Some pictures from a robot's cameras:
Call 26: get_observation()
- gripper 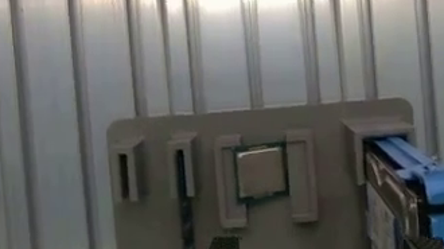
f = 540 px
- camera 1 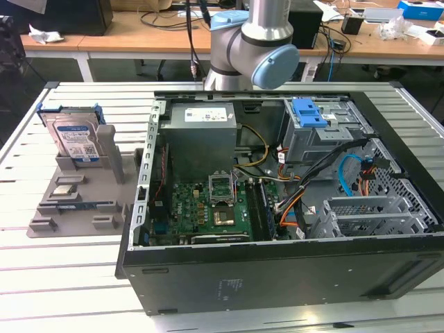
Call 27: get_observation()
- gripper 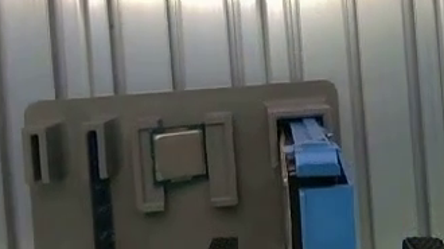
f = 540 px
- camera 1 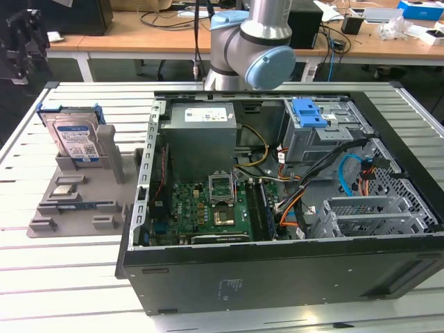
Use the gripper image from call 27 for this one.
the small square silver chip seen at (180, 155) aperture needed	3.1cm.
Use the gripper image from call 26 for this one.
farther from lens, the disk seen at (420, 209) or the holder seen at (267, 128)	The holder.
